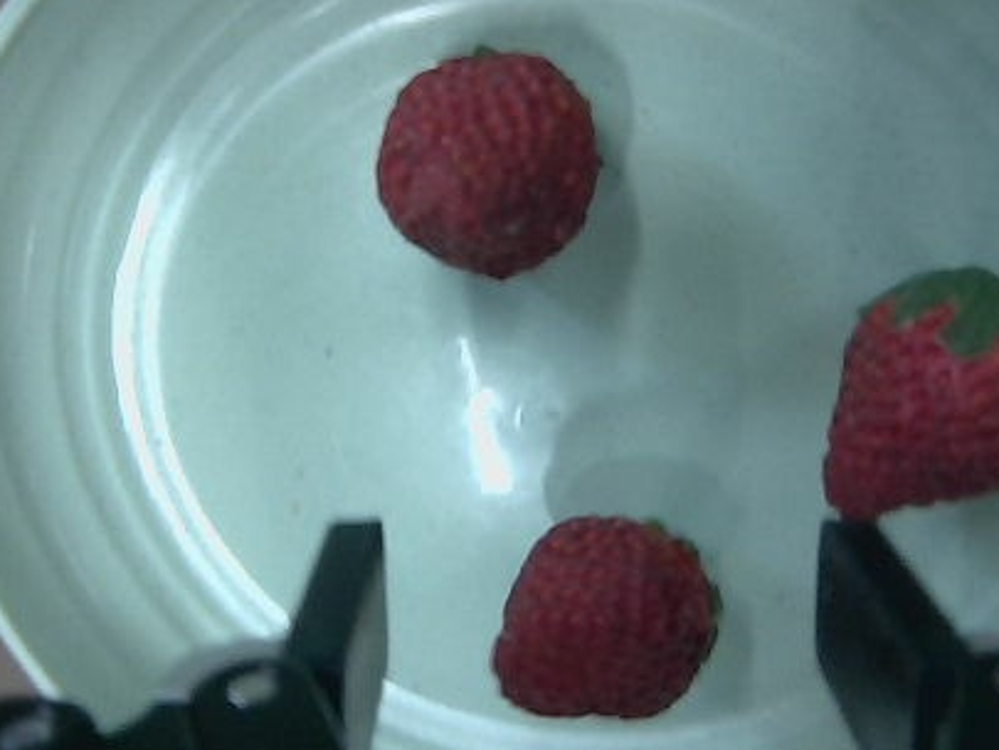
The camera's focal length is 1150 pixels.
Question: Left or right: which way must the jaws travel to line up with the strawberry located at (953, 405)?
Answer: right

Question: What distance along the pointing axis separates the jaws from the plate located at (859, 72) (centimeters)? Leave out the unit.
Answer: 1.2

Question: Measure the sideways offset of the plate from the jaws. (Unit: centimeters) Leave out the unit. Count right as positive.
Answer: +3.4

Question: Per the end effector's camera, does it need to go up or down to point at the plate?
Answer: up

